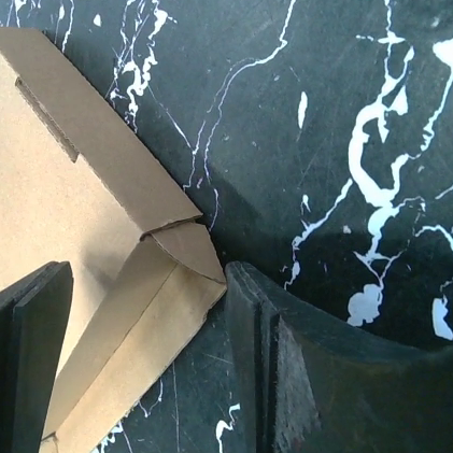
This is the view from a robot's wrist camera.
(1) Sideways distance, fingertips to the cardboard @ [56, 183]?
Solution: 35 mm to the left.
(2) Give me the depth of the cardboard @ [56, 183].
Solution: 164 mm.
